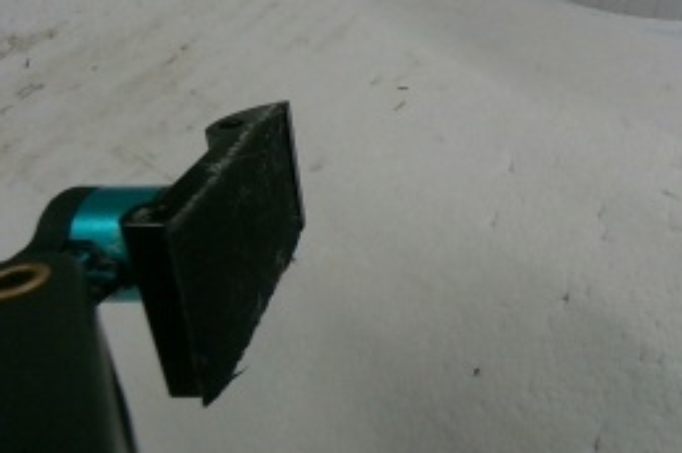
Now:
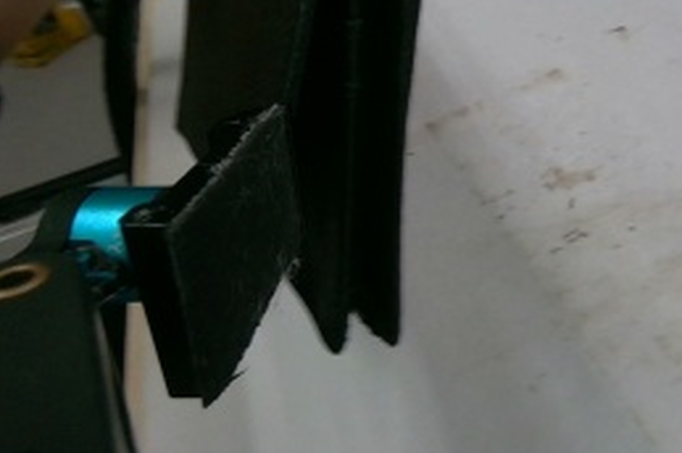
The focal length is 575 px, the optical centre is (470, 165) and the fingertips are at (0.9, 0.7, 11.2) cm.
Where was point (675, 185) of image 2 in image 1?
[144, 18]
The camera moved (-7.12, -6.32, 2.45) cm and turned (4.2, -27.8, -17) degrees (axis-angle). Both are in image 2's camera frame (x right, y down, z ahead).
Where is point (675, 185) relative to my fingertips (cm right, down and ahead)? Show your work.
Match in image 1: (144, 18)
Lens distortion: small
With the camera's turn undone = (144, 18) rotated by (-4.2, 27.8, 17) degrees = (493, 38)
Parallax in x = 493 − 675 = -182 px
Pixels from centre = 493 − 470 = 23 px
Depth = (focal length × move right − pixels from centre × move ahead) ÷ parallax = (575 × (-7.12) − 23 × 2.45) ÷ (-182) = (-4094 − 56.35) ÷ (-182) = -4150.35 ÷ (-182) = 22.8 cm
Right of the camera = (x − centre x) × depth ÷ focal length = (675 − 470) × 22.8 ÷ 575 = 8.1 cm
Down from the camera = (y − centre y) × depth ÷ focal length = (185 − 165) × 22.8 ÷ 575 = 0.8 cm
From the fingertips = (right, down, depth) − fingertips = (8.1, 0.8, 22.8) − (0.9, 0.7, 11.2) = (7.2, 0.1, 11.6) cm
Would the fingertips close on that exact spot? no
